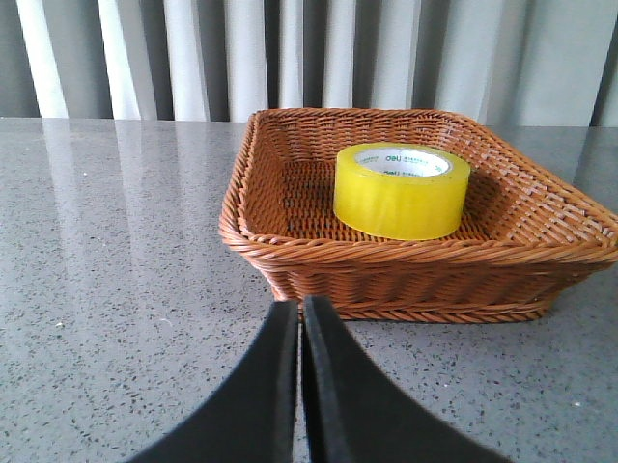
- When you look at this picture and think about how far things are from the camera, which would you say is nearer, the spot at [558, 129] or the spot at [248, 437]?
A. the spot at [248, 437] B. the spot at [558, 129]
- A
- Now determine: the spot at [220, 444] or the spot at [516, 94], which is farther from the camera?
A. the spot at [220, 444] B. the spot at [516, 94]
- B
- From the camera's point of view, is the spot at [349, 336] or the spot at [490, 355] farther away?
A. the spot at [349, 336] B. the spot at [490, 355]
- B
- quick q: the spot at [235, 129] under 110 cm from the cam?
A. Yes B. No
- A
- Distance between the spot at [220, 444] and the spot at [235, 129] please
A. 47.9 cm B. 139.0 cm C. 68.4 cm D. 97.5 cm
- C
